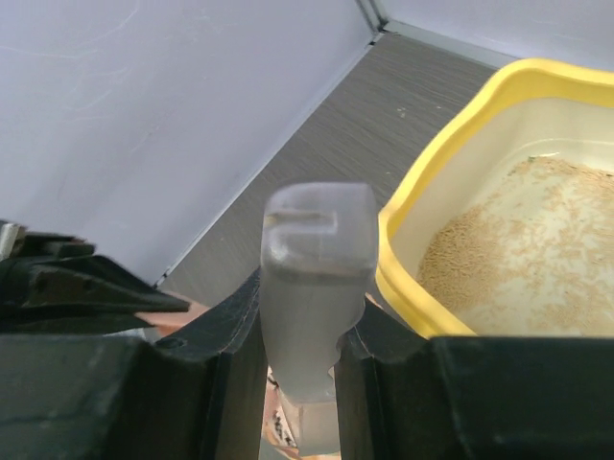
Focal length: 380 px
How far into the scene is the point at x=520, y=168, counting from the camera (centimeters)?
43.8 cm
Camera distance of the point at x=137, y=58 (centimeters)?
55.1 cm
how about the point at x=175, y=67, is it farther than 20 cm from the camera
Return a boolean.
true
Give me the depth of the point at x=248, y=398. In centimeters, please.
8.6 cm
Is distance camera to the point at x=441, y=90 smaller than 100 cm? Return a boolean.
true
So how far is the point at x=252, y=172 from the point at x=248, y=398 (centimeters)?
65.1 cm
